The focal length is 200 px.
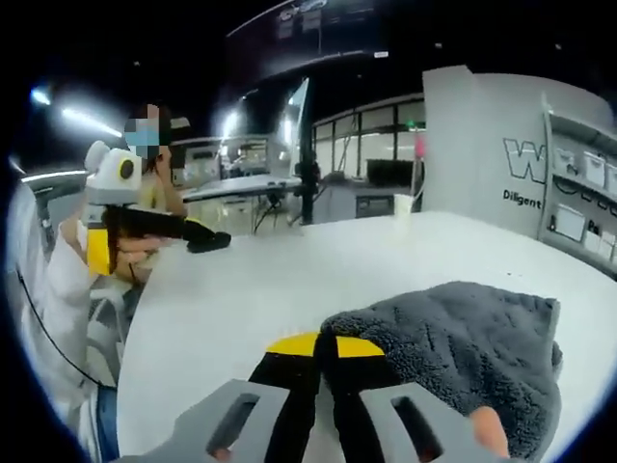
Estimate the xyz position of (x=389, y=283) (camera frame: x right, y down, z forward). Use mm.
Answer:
(103, 62, 282)

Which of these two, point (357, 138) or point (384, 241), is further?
point (357, 138)

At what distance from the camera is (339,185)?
2.285 metres

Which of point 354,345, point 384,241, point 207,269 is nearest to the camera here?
point 354,345

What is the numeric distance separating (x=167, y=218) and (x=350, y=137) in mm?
4681

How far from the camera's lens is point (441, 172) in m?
2.233

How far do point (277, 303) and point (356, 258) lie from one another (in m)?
0.178

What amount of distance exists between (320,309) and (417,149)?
2674mm

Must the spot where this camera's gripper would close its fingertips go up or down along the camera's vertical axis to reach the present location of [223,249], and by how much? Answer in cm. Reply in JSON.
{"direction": "up", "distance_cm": 3.7}

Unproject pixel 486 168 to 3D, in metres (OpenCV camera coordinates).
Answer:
(2.015, -0.875, 1.733)

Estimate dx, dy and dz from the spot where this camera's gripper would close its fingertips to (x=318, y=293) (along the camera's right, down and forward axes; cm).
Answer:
(-1.3, 1.3, 12.9)

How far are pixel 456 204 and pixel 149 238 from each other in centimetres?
284.2

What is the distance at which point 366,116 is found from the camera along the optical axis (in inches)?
144.63

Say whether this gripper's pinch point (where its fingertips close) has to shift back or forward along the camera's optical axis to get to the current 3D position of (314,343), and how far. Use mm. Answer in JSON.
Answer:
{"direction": "back", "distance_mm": 33}

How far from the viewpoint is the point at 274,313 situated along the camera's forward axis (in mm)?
217

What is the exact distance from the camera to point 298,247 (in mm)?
412

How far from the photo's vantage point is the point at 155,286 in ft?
0.766

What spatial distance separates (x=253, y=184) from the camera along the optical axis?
424mm

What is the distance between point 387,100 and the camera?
297.9cm

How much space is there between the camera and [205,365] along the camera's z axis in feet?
0.440

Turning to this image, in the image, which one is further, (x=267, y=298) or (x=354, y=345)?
(x=267, y=298)

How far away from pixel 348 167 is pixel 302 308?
4.615 m

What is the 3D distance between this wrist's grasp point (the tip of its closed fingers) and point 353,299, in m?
0.123

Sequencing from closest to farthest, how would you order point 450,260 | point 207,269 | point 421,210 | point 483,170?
point 207,269 < point 450,260 < point 483,170 < point 421,210

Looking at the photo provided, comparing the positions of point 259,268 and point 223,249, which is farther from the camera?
point 223,249

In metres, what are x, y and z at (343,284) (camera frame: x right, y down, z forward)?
(0.034, 0.061, 0.280)
